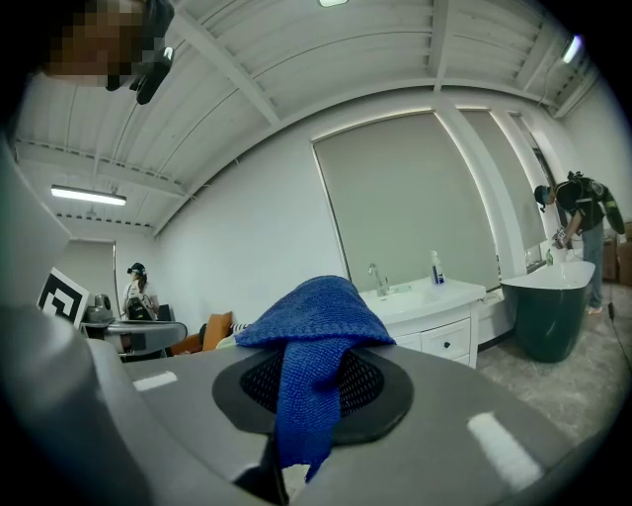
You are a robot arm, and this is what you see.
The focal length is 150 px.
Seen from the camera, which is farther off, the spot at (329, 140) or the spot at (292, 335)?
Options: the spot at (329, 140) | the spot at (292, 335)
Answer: the spot at (329, 140)
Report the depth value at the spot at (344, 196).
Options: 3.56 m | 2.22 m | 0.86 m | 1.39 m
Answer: 1.39 m
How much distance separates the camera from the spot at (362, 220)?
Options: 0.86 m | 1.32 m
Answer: 1.32 m
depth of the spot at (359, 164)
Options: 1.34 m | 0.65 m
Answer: 1.34 m
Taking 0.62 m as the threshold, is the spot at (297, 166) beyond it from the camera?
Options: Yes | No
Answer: Yes
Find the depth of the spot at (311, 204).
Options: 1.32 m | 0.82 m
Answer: 1.32 m
